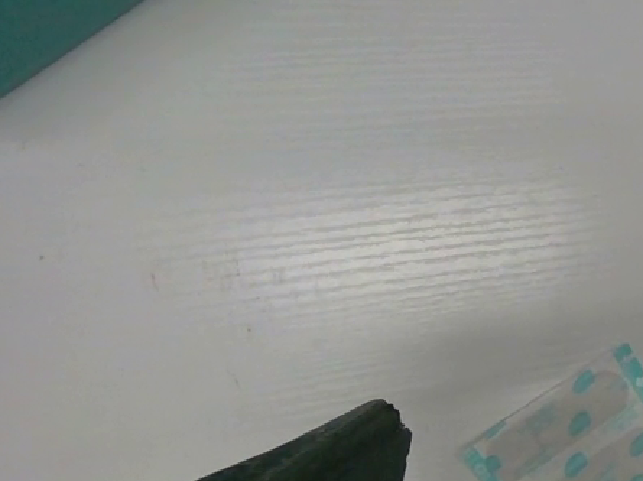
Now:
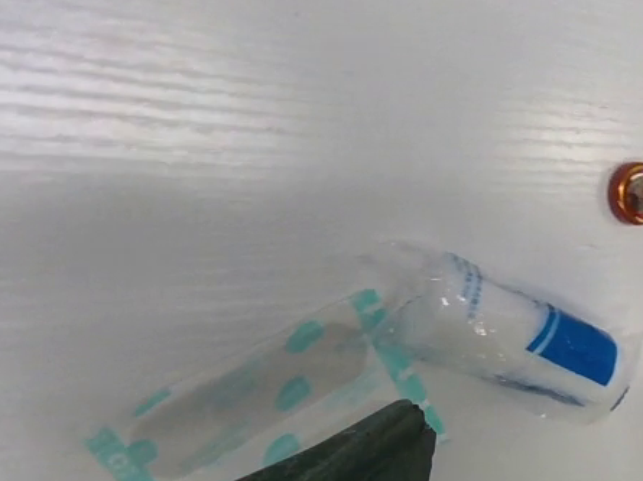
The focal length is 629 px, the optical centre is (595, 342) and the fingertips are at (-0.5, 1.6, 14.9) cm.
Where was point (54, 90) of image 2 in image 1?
[440, 246]
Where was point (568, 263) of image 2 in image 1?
out of view
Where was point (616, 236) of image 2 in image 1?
out of view
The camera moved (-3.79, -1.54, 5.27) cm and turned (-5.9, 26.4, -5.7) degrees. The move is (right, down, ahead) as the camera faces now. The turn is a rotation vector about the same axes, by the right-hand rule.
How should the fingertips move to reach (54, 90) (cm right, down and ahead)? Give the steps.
Match in image 1: (440, 246)
Lens distortion: too large to triangulate
Estimated depth ≈ 15.2 cm
Right of the camera ≈ -13.3 cm
Down from the camera ≈ -6.2 cm
Offset = (right, down, depth) − fingertips = (-13.3, -6.2, 15.2) − (-0.5, 1.6, 14.9) = (-12.8, -7.8, 0.3) cm
Would closing now pinch that exact spot? no
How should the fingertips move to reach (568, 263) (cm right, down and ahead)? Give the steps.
Match in image 1: out of view, so can't triangulate
Estimated depth ≈ 25.6 cm
Right of the camera = (x − centre x) × depth ÷ focal length = (568 − 595) × 25.6 ÷ 629 = -1.1 cm
Down from the camera = (y − centre y) × depth ÷ focal length = (263 − 342) × 25.6 ÷ 629 = -3.2 cm
Offset = (right, down, depth) − fingertips = (-1.1, -3.2, 25.6) − (-0.5, 1.6, 14.9) = (-0.6, -4.8, 10.7) cm
Would closing now pinch that exact spot? no
